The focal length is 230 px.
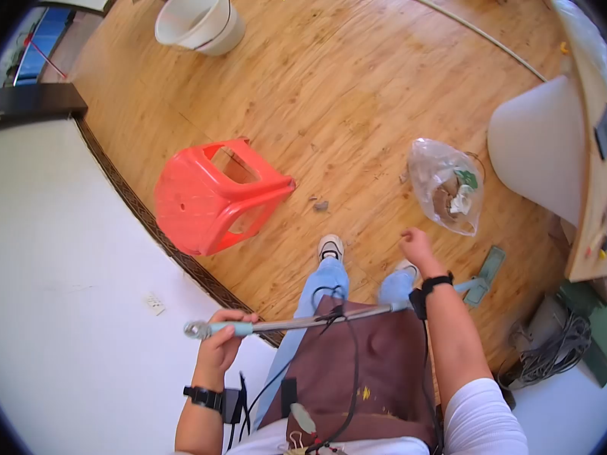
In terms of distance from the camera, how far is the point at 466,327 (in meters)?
0.283

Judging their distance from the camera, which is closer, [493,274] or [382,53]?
[382,53]

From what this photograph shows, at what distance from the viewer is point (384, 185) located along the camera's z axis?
85.2 cm

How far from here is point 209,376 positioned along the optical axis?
310mm

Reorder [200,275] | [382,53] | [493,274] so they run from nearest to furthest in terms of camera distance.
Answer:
[382,53] < [493,274] < [200,275]

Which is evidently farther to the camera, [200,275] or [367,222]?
[200,275]

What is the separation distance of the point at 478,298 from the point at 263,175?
1092 millimetres

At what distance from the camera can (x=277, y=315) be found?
1141mm

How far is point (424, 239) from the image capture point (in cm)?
46.9

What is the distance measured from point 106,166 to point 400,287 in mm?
1706

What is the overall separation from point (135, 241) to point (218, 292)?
1.673ft

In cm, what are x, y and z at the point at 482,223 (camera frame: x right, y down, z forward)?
(76.9, -1.9, 78.7)

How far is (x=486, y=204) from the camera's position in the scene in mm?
757

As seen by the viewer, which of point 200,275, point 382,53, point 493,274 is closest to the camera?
point 382,53

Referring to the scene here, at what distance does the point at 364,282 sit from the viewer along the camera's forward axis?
0.981 meters

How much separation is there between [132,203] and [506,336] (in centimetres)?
227.5

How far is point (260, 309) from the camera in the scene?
1.150m

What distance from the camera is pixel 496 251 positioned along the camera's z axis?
2.501 ft

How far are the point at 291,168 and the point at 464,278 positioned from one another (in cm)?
92.9

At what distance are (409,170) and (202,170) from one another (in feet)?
2.342

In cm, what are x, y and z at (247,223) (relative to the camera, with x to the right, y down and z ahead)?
(-25.9, -2.1, 106.0)

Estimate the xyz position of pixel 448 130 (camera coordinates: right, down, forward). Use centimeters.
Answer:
(56.4, -38.3, 72.6)
